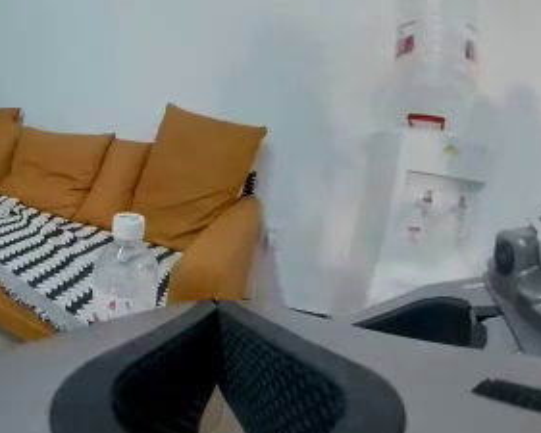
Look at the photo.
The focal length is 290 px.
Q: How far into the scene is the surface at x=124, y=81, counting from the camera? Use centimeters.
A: 104.9
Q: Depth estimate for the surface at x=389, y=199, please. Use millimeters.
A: 849
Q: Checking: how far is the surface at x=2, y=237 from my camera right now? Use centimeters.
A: 64.3
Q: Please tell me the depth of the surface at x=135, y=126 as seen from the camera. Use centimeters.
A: 109.6
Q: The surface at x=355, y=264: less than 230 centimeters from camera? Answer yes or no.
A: yes
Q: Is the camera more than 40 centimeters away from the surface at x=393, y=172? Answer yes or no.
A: yes
